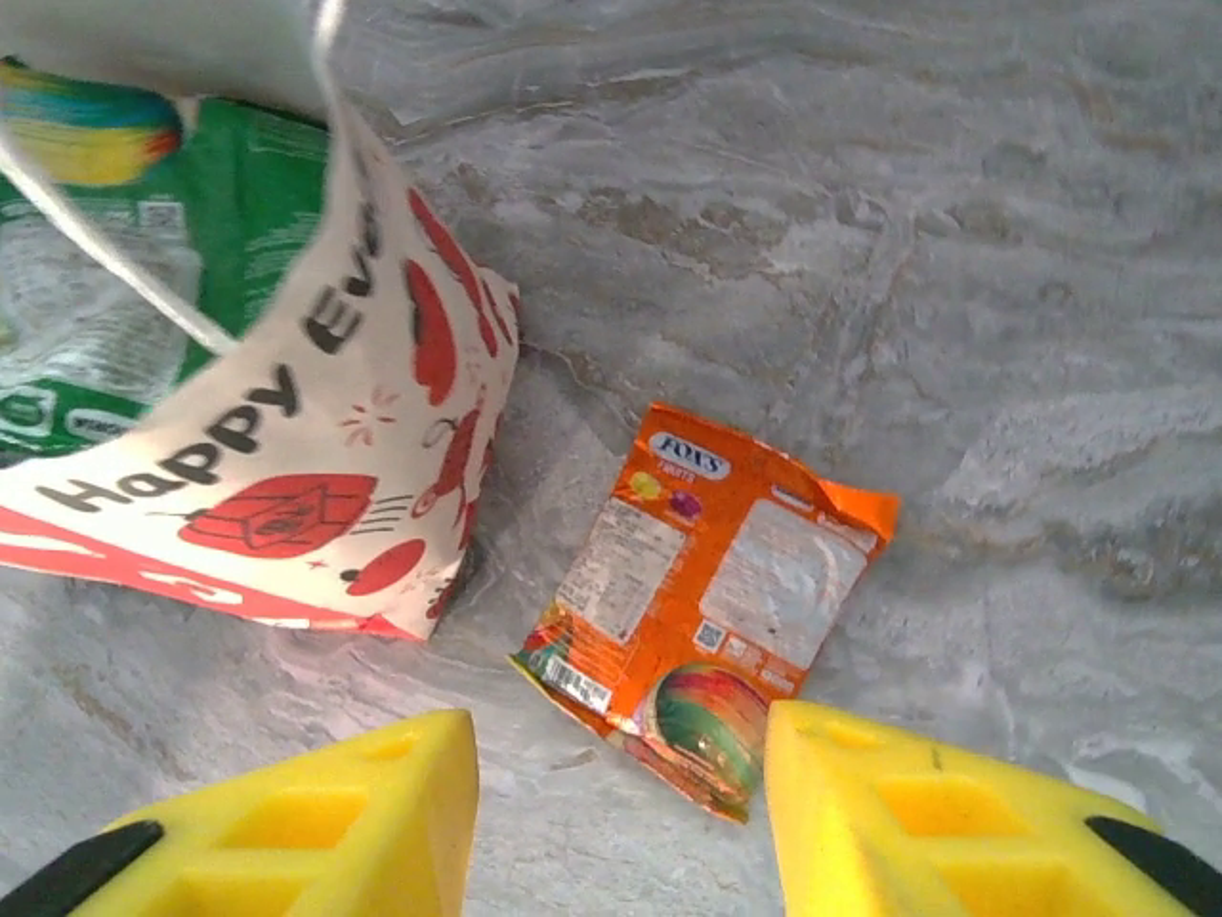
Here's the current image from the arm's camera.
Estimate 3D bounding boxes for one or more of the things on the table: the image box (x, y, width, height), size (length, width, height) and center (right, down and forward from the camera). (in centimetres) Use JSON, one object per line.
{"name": "orange candy packet", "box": [512, 405, 387, 416], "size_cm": [15.8, 12.9, 3.0], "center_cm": [4.2, 6.5, 35.9]}

